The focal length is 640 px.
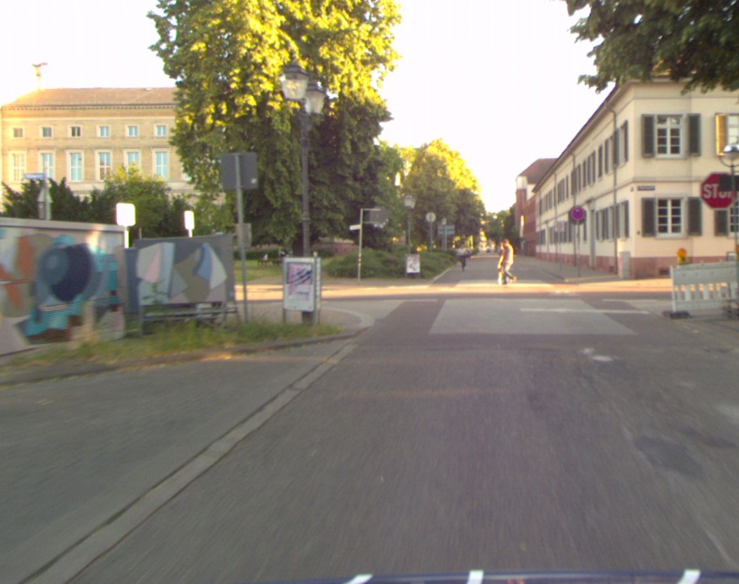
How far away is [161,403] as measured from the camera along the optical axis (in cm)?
725

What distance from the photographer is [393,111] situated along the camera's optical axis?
36.1 metres

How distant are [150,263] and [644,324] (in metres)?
9.41

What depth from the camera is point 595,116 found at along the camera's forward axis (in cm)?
3168

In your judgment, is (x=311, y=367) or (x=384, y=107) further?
(x=384, y=107)

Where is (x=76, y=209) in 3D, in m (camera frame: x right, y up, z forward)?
(-15.35, 4.60, 37.61)

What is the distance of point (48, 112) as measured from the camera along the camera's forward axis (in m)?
79.5

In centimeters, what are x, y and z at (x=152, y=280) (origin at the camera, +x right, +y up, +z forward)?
(-314, 21, 1036)

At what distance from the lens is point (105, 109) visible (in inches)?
3105

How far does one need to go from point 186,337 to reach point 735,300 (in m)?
10.6

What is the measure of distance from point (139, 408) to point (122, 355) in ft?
9.15

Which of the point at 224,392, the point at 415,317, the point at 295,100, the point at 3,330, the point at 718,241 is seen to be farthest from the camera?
the point at 718,241

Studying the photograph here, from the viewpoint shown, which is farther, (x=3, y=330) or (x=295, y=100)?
(x=295, y=100)

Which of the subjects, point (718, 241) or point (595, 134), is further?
point (595, 134)

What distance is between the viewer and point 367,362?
9.49 meters

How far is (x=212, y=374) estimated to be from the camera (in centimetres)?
871

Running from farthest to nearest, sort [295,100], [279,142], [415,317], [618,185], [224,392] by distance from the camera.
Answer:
[279,142] → [618,185] → [415,317] → [295,100] → [224,392]

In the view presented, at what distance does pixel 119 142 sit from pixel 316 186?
165 feet

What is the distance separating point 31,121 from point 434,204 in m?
47.0

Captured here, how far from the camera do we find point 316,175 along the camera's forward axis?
36.6 meters

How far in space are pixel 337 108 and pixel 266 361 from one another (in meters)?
34.4

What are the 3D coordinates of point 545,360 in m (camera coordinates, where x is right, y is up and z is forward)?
(2.61, -0.99, 9.04)

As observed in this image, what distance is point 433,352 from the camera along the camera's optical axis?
32.6 ft
